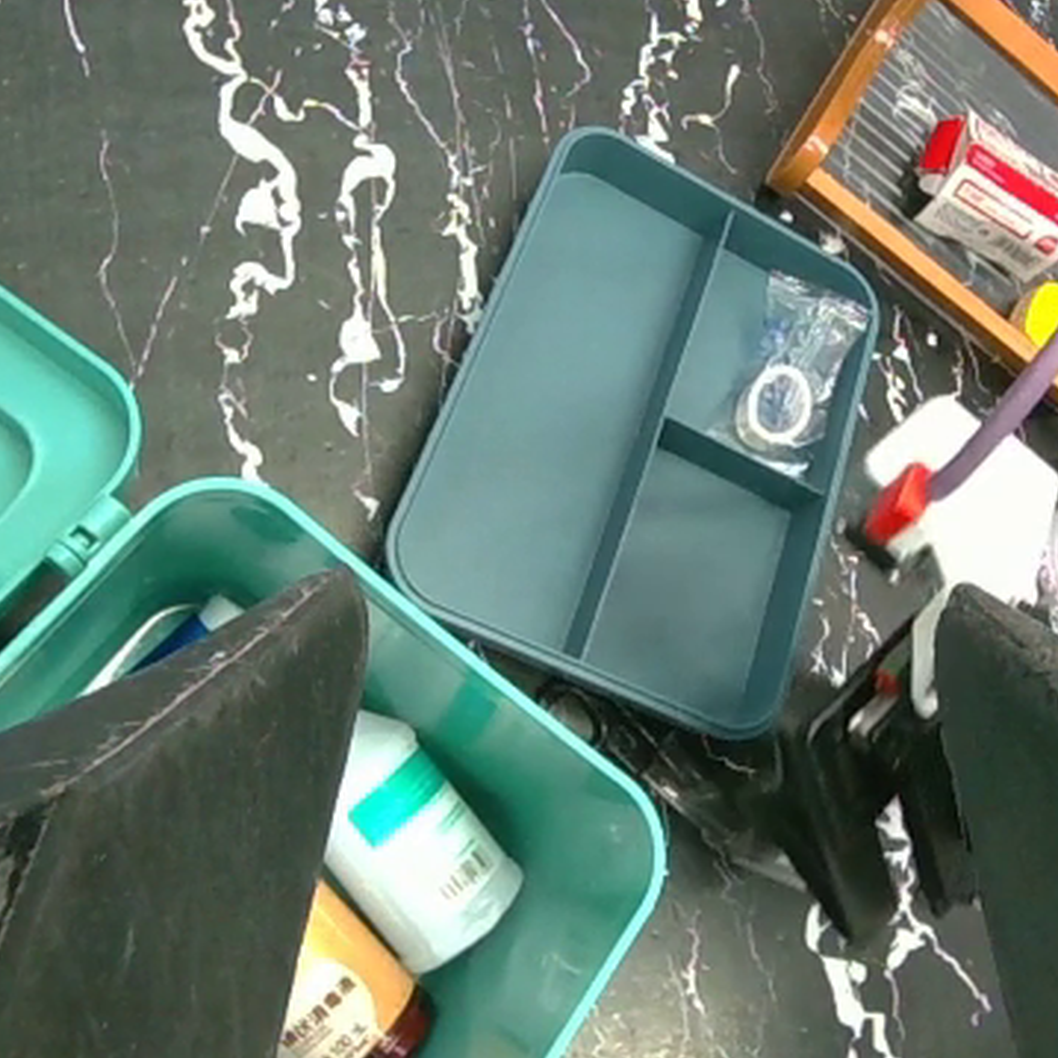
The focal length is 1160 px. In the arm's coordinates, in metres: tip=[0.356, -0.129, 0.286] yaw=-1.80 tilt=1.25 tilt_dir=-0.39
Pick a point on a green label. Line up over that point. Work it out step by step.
Green label: pixel (387, 806)
Spot straight below the gripper: (297, 763)
Error right in the picture ≈ 0.020 m
Error up in the picture ≈ -0.015 m
Picture right, in the arm's axes = (cos(yaw), sin(yaw)) = (cos(-1.80), sin(-1.80)) = (-0.227, -0.974)
Picture up, in the arm's axes = (-sin(yaw), cos(yaw)) = (0.974, -0.227)
Move = error right · picture right + error up · picture up = 0.020 · (-0.227, -0.974) + (-0.015) · (0.974, -0.227) = (-0.019, -0.016) m
New position = tip + move = (0.356, -0.129) + (-0.019, -0.016) = (0.337, -0.145) m
Length of the move = √((-0.019)² + (-0.016)²) = 0.025 m
Lined up before moving (within 0.02 m)? 0.025 ≥ 0.02, so no
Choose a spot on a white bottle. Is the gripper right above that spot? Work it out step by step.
White bottle: pixel (414, 856)
Spot straight below the gripper: (297, 763)
Error right in the picture ≈ 0.028 m
Error up in the picture ≈ -0.028 m
Picture right, in the arm's axes = (cos(yaw), sin(yaw)) = (cos(-1.80), sin(-1.80)) = (-0.227, -0.974)
Picture up, in the arm's axes = (-sin(yaw), cos(yaw)) = (0.974, -0.227)
Move = error right · picture right + error up · picture up = 0.028 · (-0.227, -0.974) + (-0.028) · (0.974, -0.227) = (-0.034, -0.021) m
New position = tip + move = (0.356, -0.129) + (-0.034, -0.021) = (0.322, -0.150) m
Length of the move = √((-0.034)² + (-0.021)²) = 0.040 m
Lined up (within 0.02 m)? 0.040 ≥ 0.02, so no
